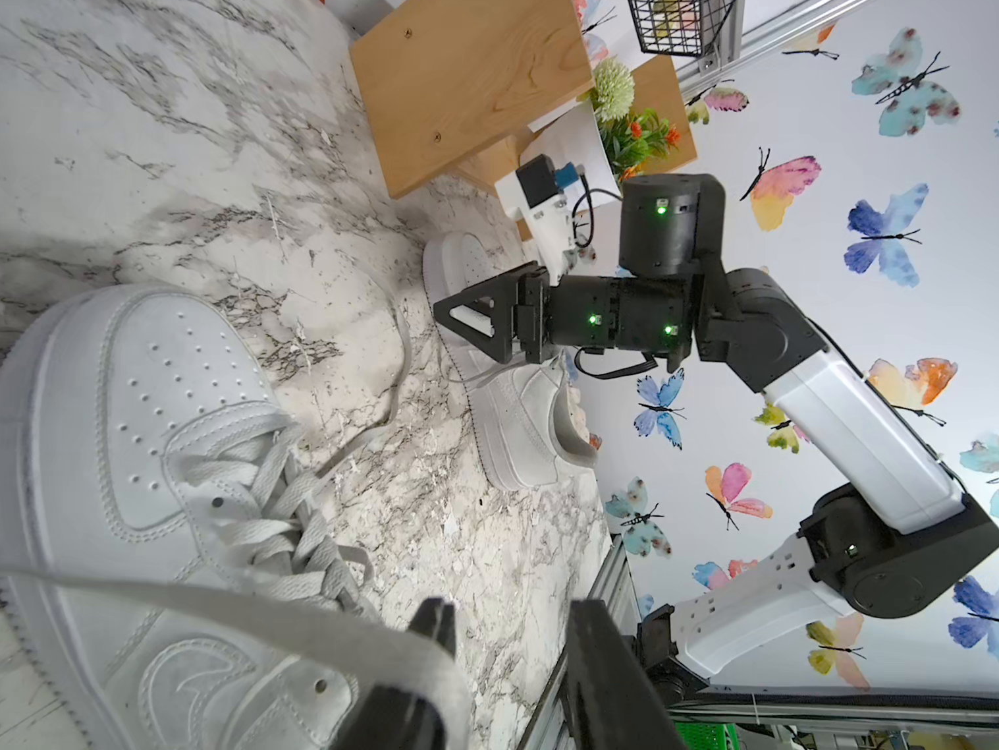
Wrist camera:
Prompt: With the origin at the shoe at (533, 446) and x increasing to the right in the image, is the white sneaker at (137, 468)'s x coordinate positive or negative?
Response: negative

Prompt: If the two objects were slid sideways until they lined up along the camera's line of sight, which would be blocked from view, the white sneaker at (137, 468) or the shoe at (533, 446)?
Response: the shoe

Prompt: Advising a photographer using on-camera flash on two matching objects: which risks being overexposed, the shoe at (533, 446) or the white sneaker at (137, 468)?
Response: the white sneaker

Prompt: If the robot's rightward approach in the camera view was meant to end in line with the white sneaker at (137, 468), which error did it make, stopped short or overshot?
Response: overshot

